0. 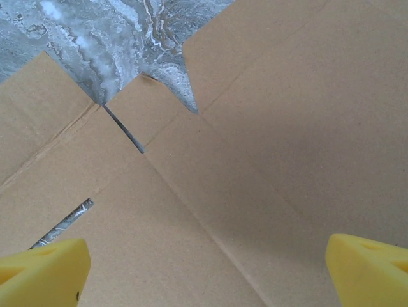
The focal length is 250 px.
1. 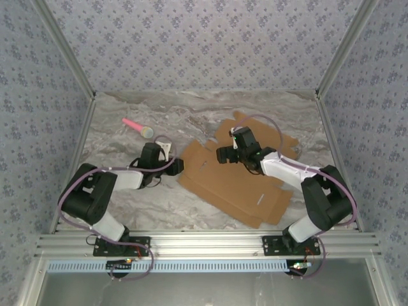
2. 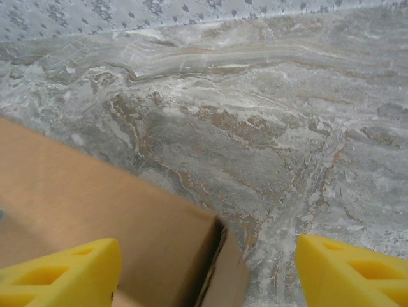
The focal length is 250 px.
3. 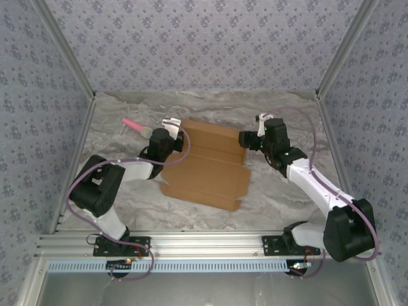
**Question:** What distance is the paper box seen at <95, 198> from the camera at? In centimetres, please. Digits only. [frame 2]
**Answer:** 12.3

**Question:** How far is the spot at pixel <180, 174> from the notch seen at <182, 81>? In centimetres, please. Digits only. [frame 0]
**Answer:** 7.6

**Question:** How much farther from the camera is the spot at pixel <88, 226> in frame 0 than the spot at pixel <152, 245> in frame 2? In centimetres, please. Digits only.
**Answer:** 7.6

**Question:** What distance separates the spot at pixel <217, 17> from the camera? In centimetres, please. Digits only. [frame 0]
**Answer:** 21.1

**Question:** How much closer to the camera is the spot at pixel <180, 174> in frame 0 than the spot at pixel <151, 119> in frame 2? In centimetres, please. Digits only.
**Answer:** 18.5

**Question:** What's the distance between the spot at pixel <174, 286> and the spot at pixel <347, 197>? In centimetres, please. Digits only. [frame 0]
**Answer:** 12.6

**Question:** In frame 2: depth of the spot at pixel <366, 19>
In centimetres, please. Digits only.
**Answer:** 35.8

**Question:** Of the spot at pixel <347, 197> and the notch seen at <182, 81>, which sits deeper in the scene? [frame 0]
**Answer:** notch seen at <182, 81>

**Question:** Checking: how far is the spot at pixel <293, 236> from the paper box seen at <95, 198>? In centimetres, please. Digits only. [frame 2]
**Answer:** 19.7

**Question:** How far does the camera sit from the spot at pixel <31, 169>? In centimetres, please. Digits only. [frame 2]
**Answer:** 14.1

